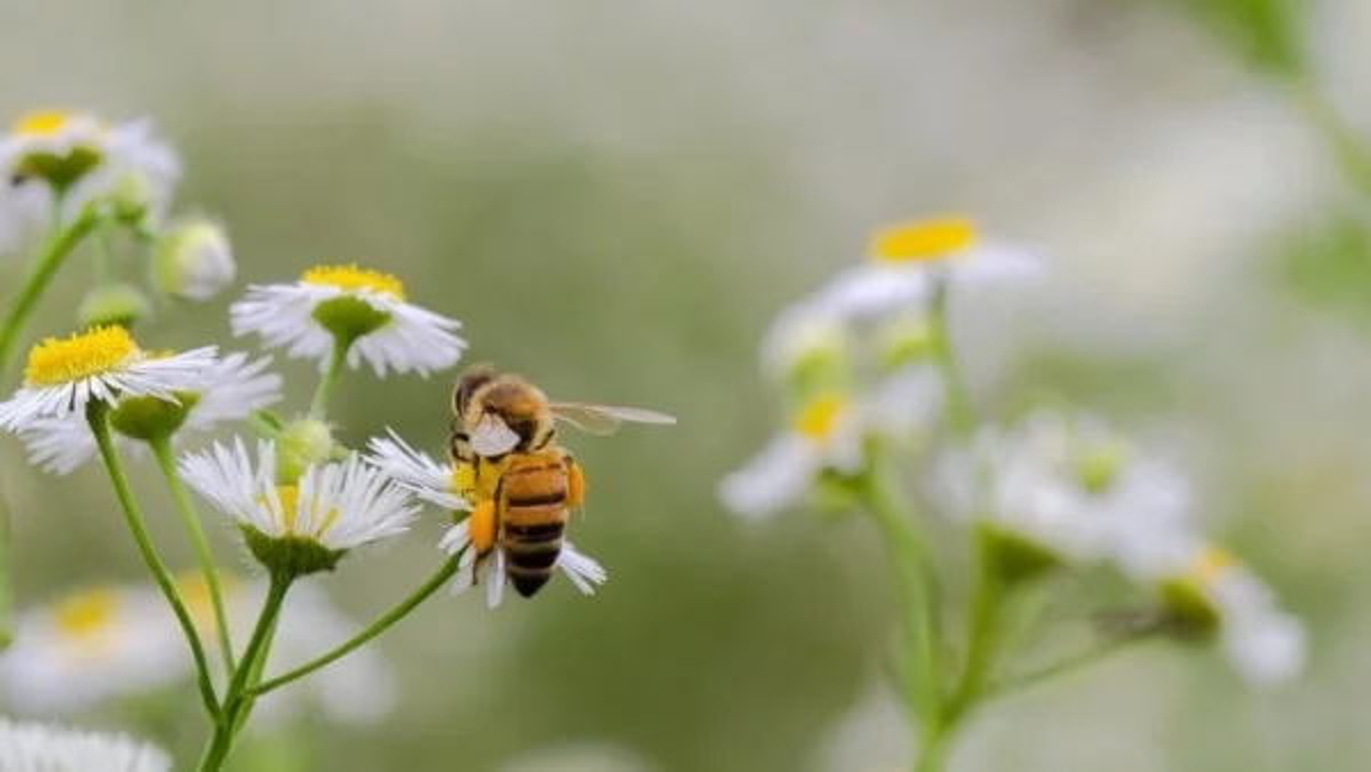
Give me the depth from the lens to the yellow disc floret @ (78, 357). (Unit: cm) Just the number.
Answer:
19.2
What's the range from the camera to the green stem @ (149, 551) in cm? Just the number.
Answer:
17.8
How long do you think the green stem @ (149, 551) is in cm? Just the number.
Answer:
1.9
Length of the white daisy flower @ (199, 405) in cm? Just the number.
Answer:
1.5
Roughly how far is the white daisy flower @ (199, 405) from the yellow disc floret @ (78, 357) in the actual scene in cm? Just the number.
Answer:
1.0
